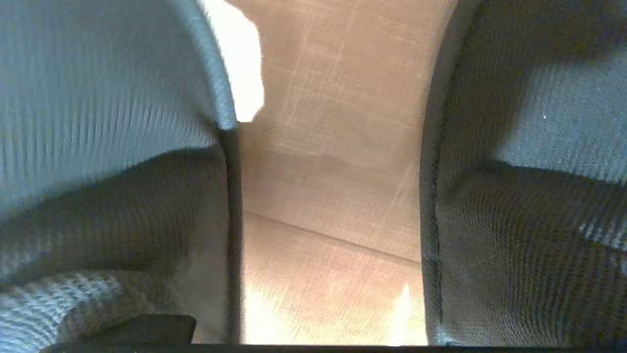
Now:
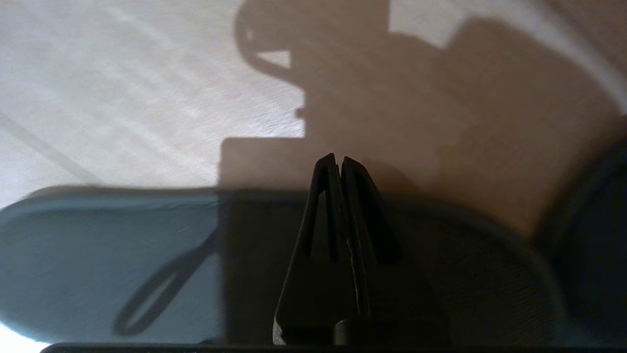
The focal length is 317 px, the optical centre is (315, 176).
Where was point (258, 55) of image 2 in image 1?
out of view
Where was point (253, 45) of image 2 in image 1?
out of view
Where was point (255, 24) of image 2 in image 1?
out of view
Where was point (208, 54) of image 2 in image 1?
out of view
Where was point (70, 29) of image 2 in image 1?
out of view
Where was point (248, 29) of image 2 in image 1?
out of view
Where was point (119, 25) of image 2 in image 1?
out of view
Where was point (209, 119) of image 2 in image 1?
out of view
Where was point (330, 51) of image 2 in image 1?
out of view
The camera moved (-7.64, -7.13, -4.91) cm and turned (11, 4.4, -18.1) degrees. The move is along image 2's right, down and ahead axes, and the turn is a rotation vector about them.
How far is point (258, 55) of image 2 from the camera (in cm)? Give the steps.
Same point in image 1: out of view, so can't triangulate
Depth: about 12.9 cm
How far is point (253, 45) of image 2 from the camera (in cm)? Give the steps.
Same point in image 1: out of view, so can't triangulate
Depth: about 12.8 cm
